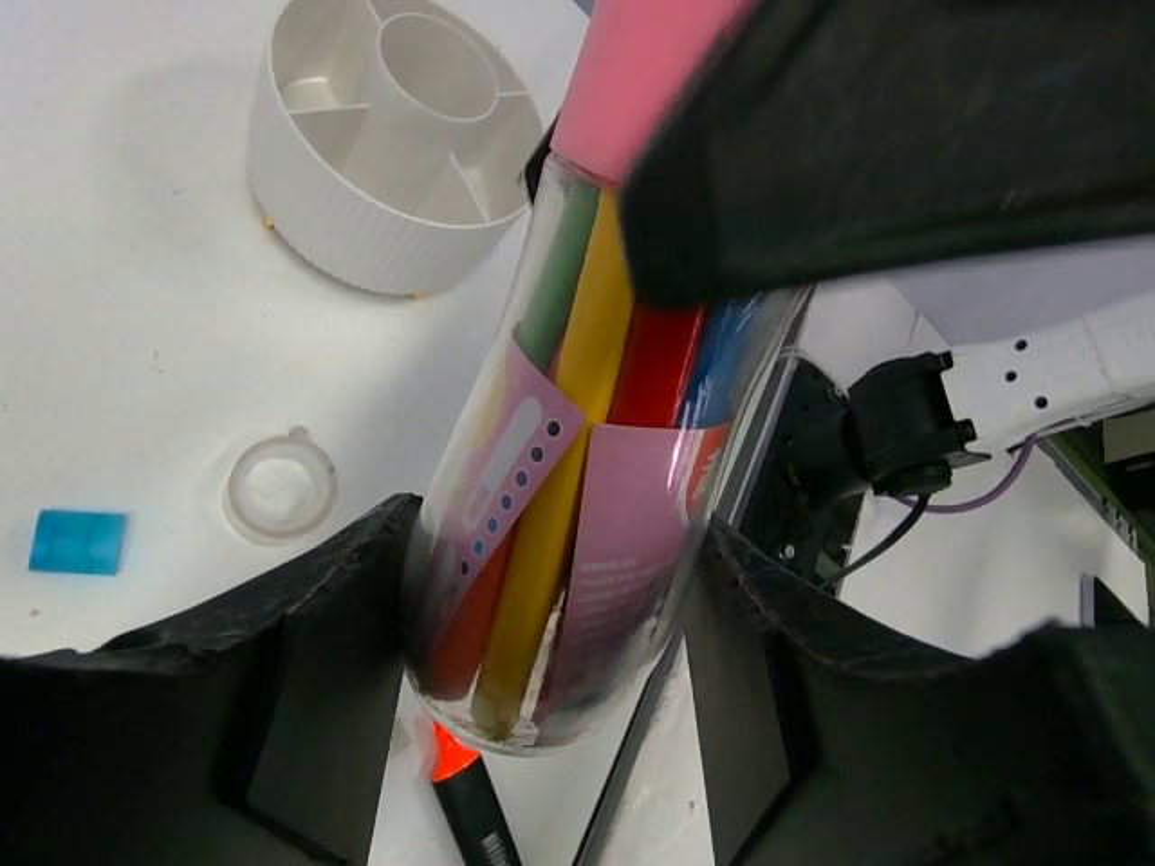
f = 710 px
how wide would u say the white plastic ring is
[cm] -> 5.6 centimeters
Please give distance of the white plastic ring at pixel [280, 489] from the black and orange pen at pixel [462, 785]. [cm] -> 17.1 centimeters
